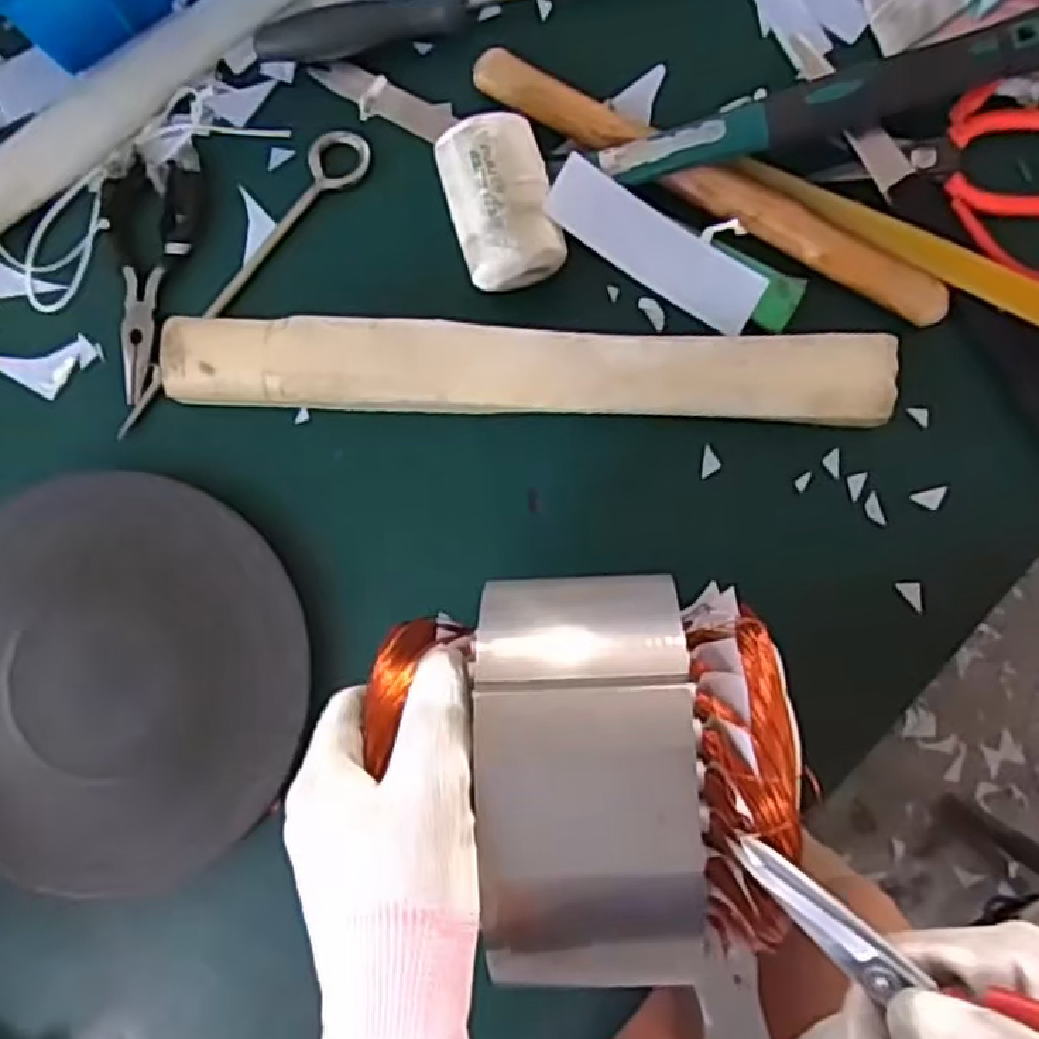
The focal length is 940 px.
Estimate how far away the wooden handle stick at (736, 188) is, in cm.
44.7
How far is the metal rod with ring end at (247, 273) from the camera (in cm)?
47.2
